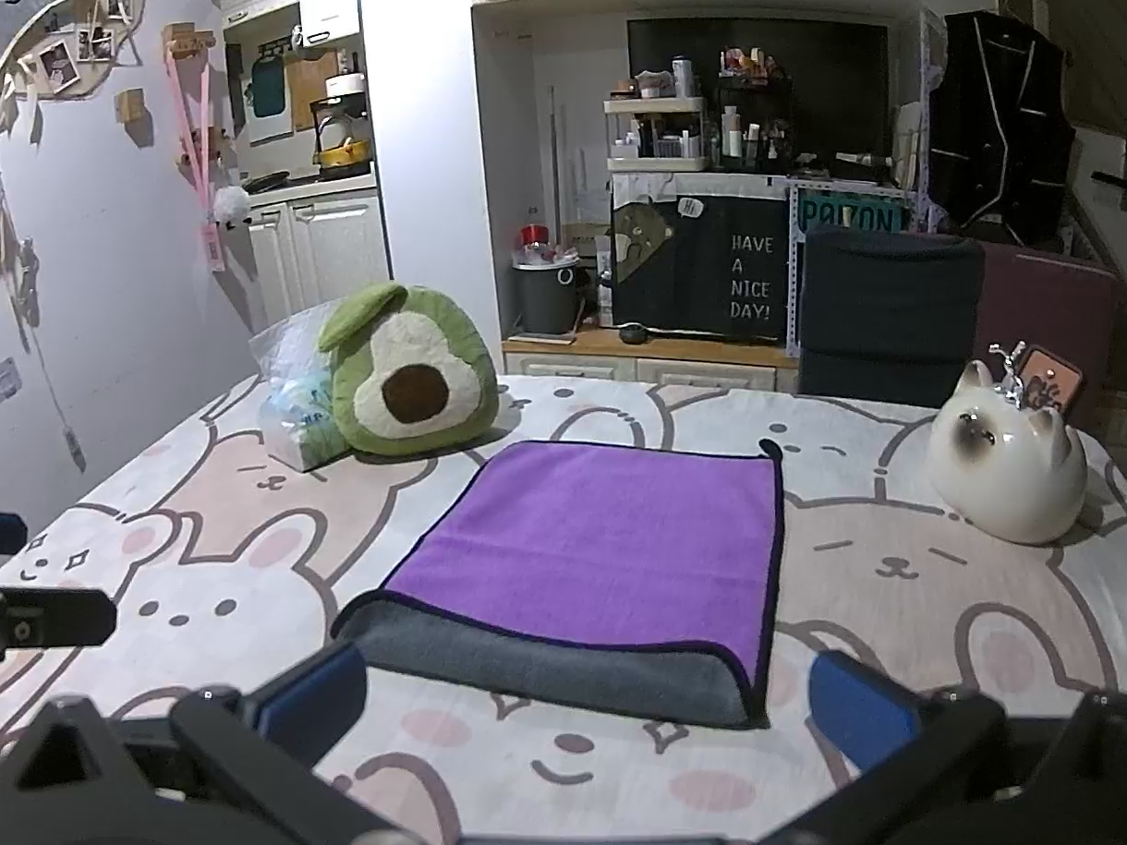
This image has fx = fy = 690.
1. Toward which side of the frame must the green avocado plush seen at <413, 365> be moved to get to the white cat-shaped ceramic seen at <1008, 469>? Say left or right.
right
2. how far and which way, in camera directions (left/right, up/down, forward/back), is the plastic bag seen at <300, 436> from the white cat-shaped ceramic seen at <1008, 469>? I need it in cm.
left by 67.0; up by 4.1; forward by 17.8
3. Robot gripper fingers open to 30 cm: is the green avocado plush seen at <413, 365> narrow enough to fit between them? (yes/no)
yes
